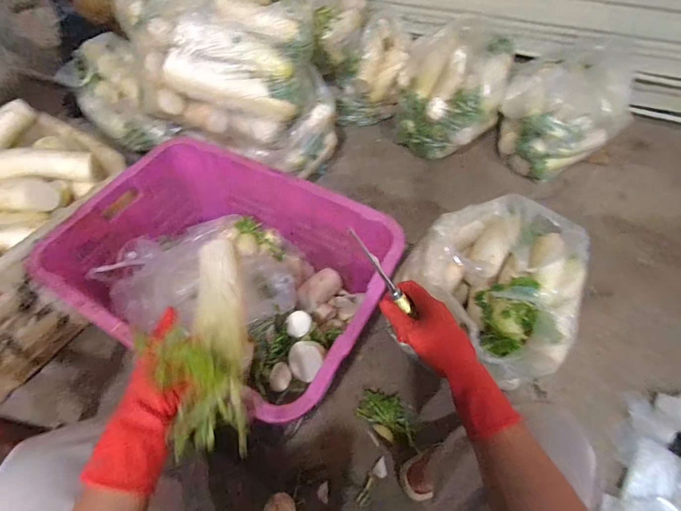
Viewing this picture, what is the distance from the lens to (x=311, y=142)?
110.6 centimetres

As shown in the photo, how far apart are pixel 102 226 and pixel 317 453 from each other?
73.4 cm

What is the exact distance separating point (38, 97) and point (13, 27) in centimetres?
25.8

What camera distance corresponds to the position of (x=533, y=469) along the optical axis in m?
0.368

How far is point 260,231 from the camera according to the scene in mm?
971

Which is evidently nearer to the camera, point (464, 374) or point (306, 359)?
point (464, 374)

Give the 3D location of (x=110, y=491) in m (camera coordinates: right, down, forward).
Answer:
(-0.222, 0.227, 0.343)

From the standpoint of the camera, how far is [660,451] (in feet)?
2.590

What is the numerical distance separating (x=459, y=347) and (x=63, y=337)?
1.017 m

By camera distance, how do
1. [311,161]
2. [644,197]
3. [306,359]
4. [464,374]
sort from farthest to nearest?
[644,197]
[311,161]
[306,359]
[464,374]

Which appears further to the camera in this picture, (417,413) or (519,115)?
(519,115)

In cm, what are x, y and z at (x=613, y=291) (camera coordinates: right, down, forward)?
(79.9, 10.4, 104.0)

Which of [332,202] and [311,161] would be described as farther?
[311,161]

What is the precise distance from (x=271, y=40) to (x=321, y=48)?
396mm

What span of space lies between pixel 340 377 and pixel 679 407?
784 mm

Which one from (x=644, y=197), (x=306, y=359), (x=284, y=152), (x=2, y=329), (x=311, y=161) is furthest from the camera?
(x=644, y=197)

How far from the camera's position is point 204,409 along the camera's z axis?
16.07 inches

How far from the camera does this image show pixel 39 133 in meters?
0.985

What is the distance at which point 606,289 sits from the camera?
1054 millimetres

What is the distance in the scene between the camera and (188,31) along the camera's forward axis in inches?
32.59

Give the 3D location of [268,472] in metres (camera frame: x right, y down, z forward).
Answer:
(-0.159, 0.478, 0.785)

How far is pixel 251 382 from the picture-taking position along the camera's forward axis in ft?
2.320

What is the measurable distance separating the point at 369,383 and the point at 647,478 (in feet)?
2.059
